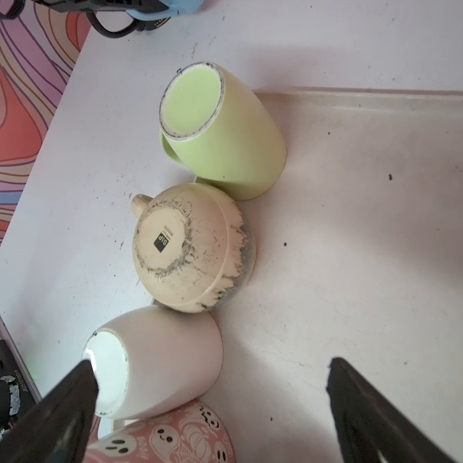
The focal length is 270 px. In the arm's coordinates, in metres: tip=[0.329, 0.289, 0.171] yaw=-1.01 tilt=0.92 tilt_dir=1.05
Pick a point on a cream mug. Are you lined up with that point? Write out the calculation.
Cream mug: at (194, 243)
Where the gripper would land, going straight down: (304, 336)
Error right in the image ~ -0.049 m
Error up in the image ~ 0.061 m
Image right, in the arm's axes = (cos(yaw), sin(yaw)) = (cos(-1.01), sin(-1.01)) = (0.532, -0.847)
Image up, in the arm's axes = (-sin(yaw), cos(yaw)) = (0.847, 0.532)
Move = error right * image right + error up * image up = -0.049 * (0.532, -0.847) + 0.061 * (0.847, 0.532) = (0.026, 0.074) m
Goal = tip + move = (0.329, 0.289) + (0.026, 0.074) = (0.355, 0.363) m
Distance to move = sqrt(0.026**2 + 0.074**2) = 0.078 m
Lined up (within 0.02 m)? 0.078 >= 0.02, so no
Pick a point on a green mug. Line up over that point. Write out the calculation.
Green mug: at (221, 136)
Where the gripper would land, going straight down: (304, 336)
Error right in the image ~ -0.021 m
Error up in the image ~ 0.128 m
Image right, in the arm's axes = (cos(yaw), sin(yaw)) = (cos(-1.01), sin(-1.01)) = (0.532, -0.847)
Image up, in the arm's axes = (-sin(yaw), cos(yaw)) = (0.847, 0.532)
Move = error right * image right + error up * image up = -0.021 * (0.532, -0.847) + 0.128 * (0.847, 0.532) = (0.097, 0.086) m
Goal = tip + move = (0.329, 0.289) + (0.097, 0.086) = (0.426, 0.375) m
Distance to move = sqrt(0.097**2 + 0.086**2) = 0.130 m
Lined up to begin with (within 0.02 m)? 0.130 >= 0.02, so no
